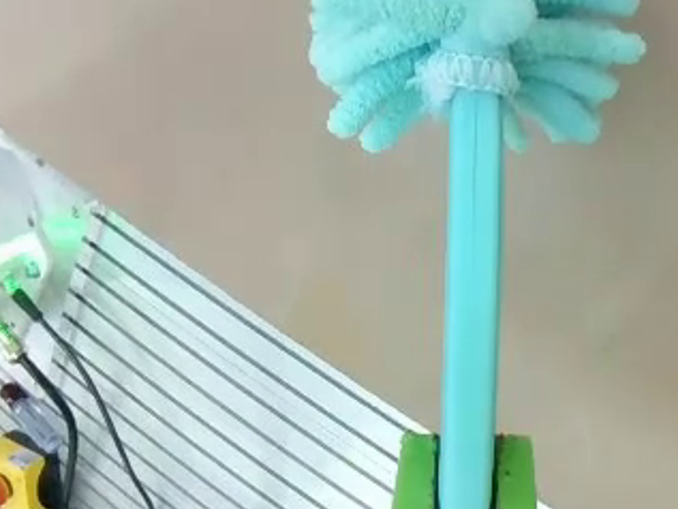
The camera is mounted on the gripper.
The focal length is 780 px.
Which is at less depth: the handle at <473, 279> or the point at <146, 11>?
Going with the handle at <473, 279>.
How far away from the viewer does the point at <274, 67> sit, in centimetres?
I'd estimate 42.0 centimetres.
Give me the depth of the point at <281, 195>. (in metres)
Approximately 0.443 metres.
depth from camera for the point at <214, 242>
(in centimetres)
Somewhere near 47.8 centimetres.
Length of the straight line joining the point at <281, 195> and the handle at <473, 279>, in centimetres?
Looks like 32.4 centimetres.
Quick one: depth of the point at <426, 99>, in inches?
Estimated at 5.3 inches.
